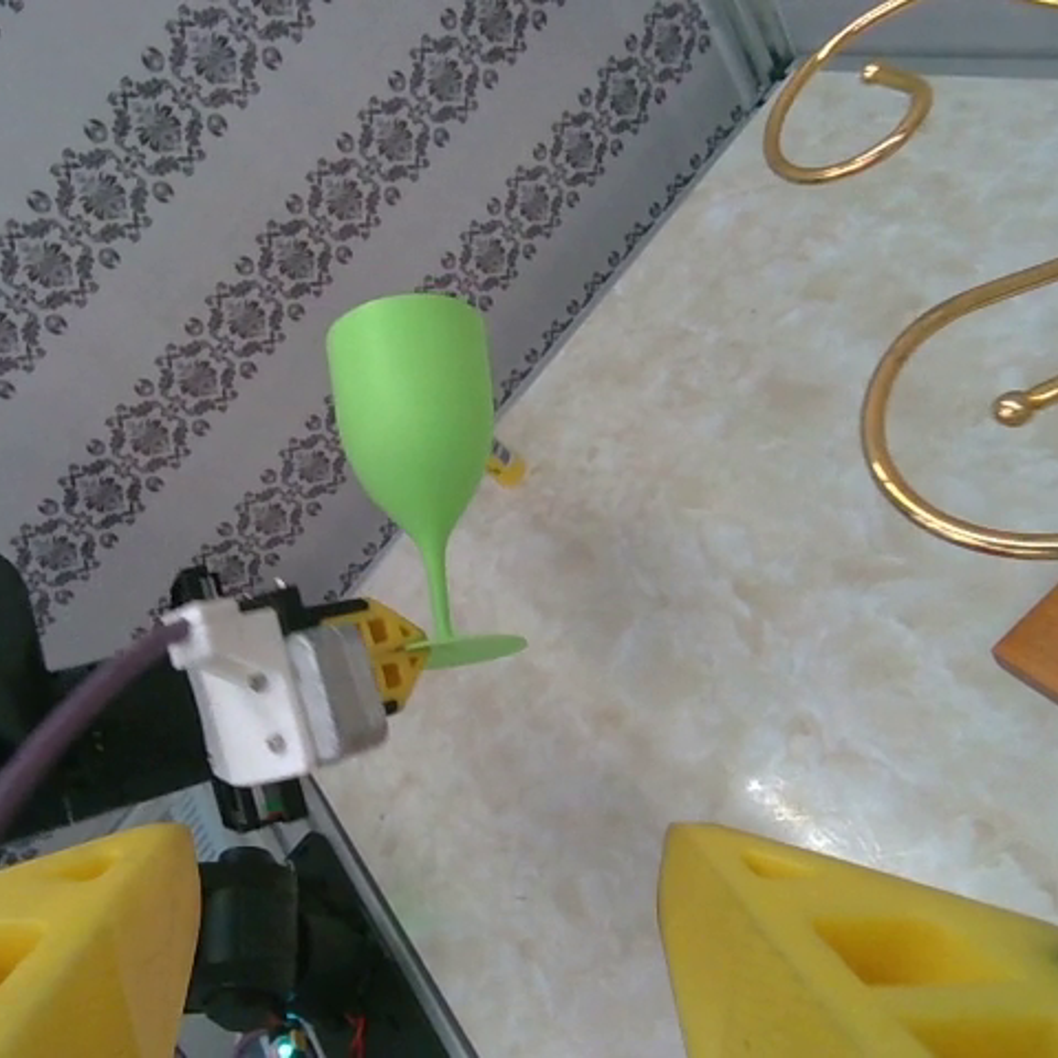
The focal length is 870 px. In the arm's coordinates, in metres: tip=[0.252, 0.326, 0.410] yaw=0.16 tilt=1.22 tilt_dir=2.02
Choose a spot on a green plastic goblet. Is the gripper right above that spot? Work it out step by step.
Green plastic goblet: pixel (411, 364)
Going straight down, the gripper lands: below the image
Offset right in the image ≈ -0.110 m
Offset up in the image ≈ 0.286 m
Image right, in the arm's axes = (cos(yaw), sin(yaw)) = (cos(0.16), sin(0.16)) = (0.987, 0.159)
Image up, in the arm's axes = (-sin(yaw), cos(yaw)) = (-0.159, 0.987)
Move = offset right × image right + offset up × image up = -0.110 × (0.987, 0.159) + 0.286 × (-0.159, 0.987) = (-0.154, 0.265) m
New position = tip + move = (0.252, 0.326) + (-0.154, 0.265) = (0.098, 0.591) m
Length of the move = √((-0.154)² + 0.265²) = 0.306 m
Lined up (within 0.02 m)? 0.306 ≥ 0.02, so no
